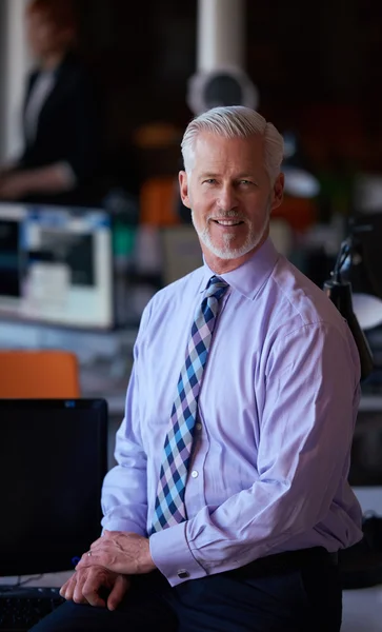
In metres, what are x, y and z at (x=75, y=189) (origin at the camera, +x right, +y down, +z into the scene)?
(-0.51, -0.56, 7.51)

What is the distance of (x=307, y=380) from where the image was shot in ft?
8.88

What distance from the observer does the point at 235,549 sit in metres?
2.72

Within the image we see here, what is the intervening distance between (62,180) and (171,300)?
14.8 ft

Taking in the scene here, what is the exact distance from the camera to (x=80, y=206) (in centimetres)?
604

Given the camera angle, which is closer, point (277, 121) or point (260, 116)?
point (260, 116)

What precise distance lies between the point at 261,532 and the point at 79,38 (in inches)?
459

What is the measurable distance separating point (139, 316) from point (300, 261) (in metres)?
0.71

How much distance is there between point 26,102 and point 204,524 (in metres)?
5.55

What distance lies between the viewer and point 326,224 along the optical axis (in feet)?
30.5

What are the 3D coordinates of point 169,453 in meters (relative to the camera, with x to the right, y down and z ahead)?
(-0.04, 0.24, 2.93)

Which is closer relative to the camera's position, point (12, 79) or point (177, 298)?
point (177, 298)

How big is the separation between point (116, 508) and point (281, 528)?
0.48 metres

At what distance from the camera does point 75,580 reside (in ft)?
9.48

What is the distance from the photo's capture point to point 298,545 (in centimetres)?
276

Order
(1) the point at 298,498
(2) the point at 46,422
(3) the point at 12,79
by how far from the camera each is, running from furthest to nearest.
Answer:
1. (3) the point at 12,79
2. (2) the point at 46,422
3. (1) the point at 298,498

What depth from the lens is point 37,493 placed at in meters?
3.16

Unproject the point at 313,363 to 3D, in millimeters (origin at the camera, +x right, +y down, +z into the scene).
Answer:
(194, 76, 2710)

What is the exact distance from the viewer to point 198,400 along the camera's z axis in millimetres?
2896

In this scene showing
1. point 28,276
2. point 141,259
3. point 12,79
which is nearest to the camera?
point 28,276

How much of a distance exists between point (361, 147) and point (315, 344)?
11.5 metres

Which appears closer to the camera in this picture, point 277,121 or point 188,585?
point 188,585

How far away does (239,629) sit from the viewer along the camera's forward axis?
2.73m
